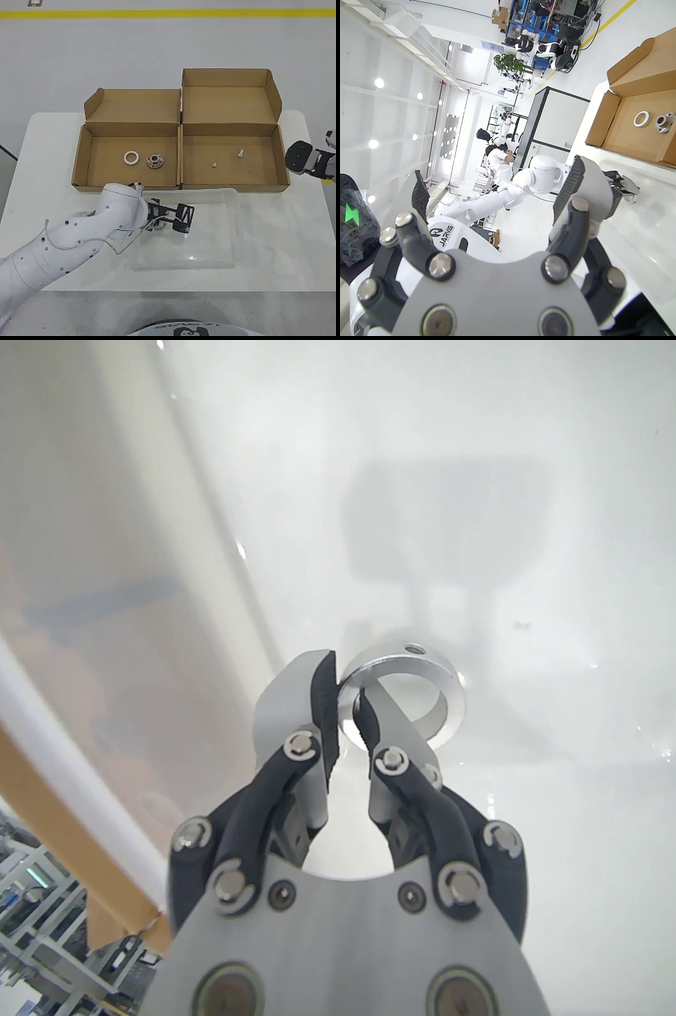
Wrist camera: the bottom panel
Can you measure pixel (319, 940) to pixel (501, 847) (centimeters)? It comes to 4.5 cm.
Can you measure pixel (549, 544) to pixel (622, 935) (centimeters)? It comes to 26.1 cm.
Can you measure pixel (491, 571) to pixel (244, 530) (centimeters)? It comes to 10.4 cm.
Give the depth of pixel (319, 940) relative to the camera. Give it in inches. Roughly 2.1 in from the viewpoint.
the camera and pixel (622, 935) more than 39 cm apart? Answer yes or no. no
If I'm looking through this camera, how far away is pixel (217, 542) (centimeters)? Its depth is about 14.1 cm.
